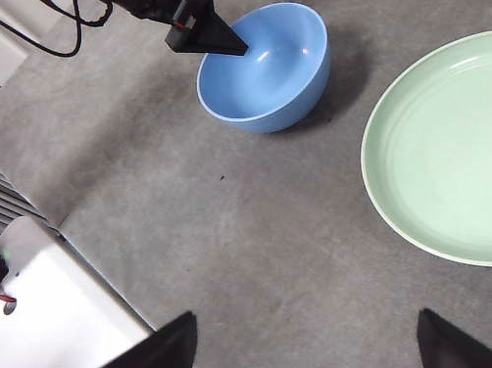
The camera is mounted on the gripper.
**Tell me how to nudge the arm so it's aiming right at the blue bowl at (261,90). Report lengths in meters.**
0.048 meters left, 0.030 meters up.

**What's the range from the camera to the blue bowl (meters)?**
Around 0.461 meters.

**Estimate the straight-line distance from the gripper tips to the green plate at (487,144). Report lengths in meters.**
Around 0.282 meters.

